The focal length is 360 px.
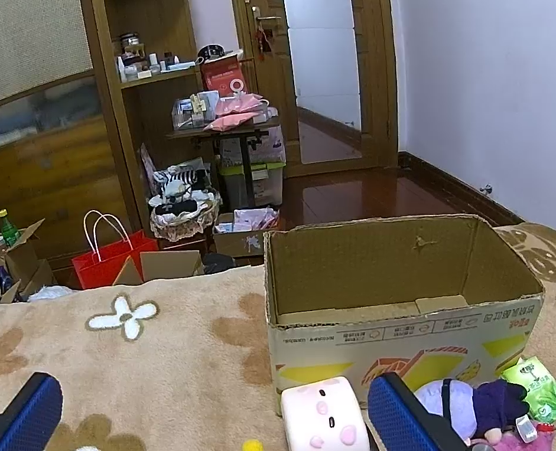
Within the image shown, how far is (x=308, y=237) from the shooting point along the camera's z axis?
36.4 centimetres

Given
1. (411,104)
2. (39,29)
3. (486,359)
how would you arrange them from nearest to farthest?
(486,359)
(39,29)
(411,104)

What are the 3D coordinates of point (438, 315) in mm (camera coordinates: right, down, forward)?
(117, 60, 237)

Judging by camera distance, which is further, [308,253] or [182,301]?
[182,301]

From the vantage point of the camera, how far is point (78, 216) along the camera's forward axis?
4.402 ft

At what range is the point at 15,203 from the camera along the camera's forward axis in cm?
124.4

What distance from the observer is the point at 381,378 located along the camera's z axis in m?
0.101

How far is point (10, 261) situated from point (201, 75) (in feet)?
3.464

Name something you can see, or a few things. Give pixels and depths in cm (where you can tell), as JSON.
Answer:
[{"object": "blanket", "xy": [44, 358], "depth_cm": 35.2}, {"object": "green tissue pack", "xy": [537, 388]}, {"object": "pink roll cushion", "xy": [324, 429], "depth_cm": 20.4}, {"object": "purple doll", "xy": [475, 405], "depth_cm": 21.8}, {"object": "open cardboard box", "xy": [404, 323], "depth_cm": 23.9}, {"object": "red bag", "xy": [109, 264], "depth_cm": 84.5}]

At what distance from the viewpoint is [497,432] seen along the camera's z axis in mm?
194

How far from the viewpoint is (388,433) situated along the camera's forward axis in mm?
89

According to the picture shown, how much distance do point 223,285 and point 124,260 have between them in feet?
1.690

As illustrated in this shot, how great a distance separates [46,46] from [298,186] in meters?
1.449

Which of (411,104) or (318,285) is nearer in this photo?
(318,285)

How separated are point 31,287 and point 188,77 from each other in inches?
40.24

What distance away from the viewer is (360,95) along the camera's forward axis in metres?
2.025

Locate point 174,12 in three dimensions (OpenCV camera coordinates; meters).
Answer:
(-0.383, -0.901, 1.283)

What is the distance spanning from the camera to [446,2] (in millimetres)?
1432
